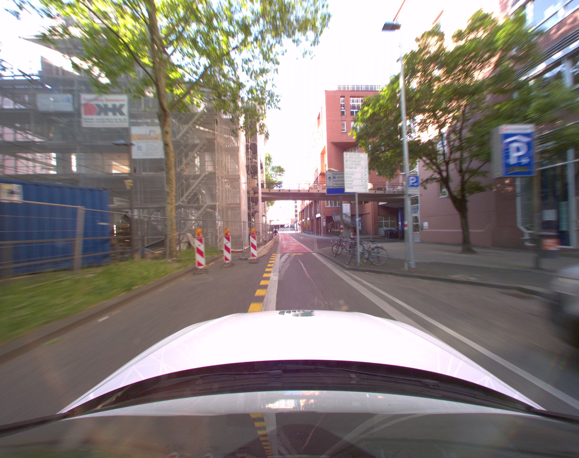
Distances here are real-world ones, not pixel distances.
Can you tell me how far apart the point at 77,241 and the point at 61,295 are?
2.42 m

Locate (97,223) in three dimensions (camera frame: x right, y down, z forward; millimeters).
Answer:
(-6516, -148, 7221)

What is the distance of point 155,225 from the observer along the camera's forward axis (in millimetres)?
13397

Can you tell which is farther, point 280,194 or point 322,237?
point 322,237

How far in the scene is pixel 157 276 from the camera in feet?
21.6

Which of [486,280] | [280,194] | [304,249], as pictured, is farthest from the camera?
[280,194]

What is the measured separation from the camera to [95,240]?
23.5 feet

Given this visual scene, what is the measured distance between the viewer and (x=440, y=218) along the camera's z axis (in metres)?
16.2

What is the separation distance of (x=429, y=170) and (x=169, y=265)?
1324cm

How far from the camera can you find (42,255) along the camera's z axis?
6.23 meters

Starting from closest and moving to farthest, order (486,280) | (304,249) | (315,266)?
(486,280), (315,266), (304,249)

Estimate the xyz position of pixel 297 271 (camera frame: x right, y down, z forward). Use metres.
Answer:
(0.13, 1.59, 7.96)

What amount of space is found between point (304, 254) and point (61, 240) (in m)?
10.1

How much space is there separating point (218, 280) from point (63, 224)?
4986 millimetres

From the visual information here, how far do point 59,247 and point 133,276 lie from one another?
8.88 ft

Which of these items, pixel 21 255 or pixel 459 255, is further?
pixel 459 255

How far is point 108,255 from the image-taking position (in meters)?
7.43

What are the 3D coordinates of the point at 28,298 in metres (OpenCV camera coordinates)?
(-4.91, 1.30, 4.01)

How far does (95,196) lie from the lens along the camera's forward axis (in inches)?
283

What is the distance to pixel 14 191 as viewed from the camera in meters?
5.81

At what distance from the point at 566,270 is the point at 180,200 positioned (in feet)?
48.9

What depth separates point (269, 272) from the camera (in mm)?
7994
